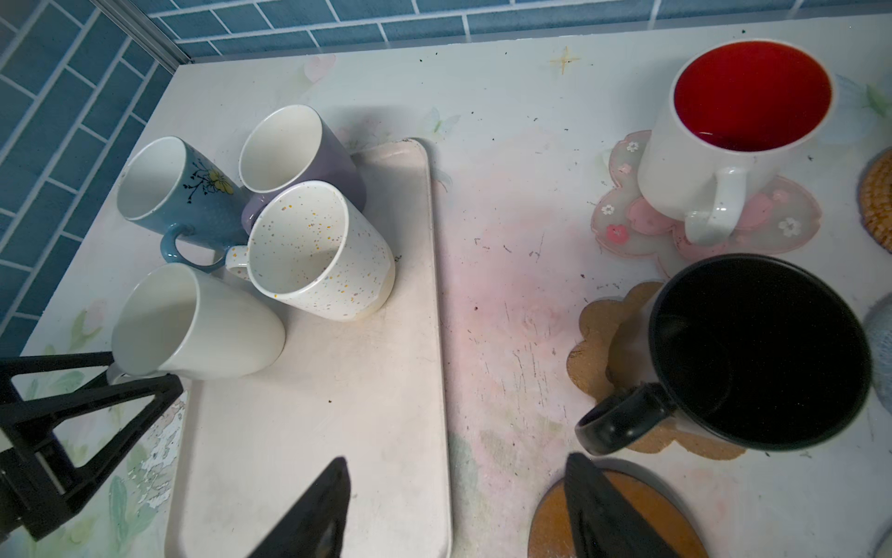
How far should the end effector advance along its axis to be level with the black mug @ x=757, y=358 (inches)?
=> 3.6
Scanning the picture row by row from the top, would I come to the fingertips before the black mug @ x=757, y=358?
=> no
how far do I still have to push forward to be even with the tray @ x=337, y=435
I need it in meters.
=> 0.135
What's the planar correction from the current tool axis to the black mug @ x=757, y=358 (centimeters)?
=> 18.4 to the right, 3.1 down
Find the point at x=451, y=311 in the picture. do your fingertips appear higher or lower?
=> lower
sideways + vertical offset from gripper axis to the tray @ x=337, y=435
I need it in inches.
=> 4.1 to the left, 5.8 down
